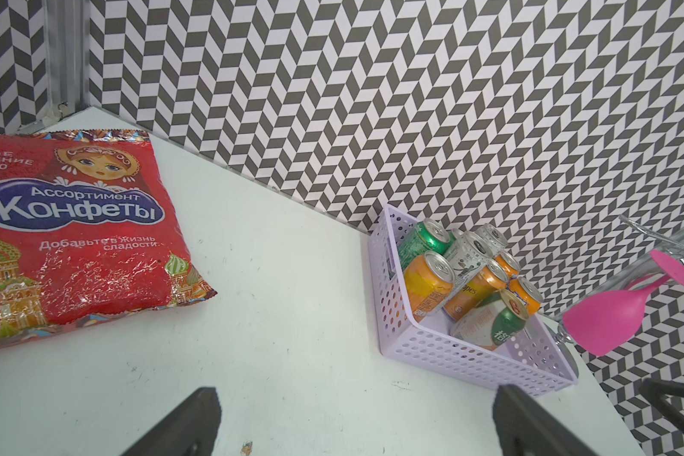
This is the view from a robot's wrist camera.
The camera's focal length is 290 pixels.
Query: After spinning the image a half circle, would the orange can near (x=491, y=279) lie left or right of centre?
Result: Left
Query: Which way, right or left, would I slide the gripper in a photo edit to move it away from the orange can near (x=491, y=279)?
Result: Left
